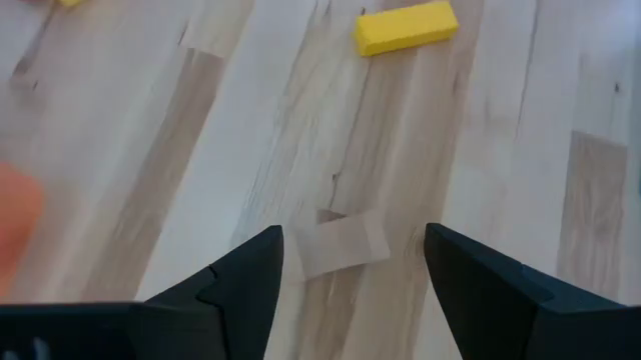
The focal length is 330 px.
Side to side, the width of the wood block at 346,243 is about 0.031 metres.
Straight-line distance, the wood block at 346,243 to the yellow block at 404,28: 0.161 metres.
